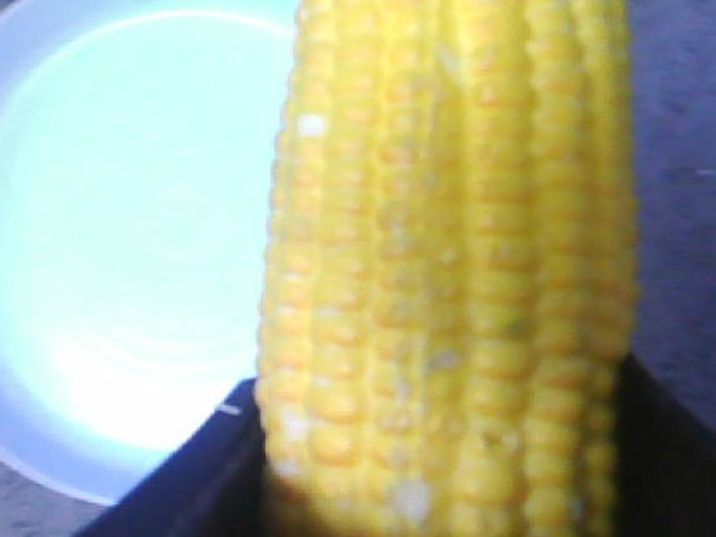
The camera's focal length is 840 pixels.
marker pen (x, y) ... No marker pen in this image.
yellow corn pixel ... [459, 211]
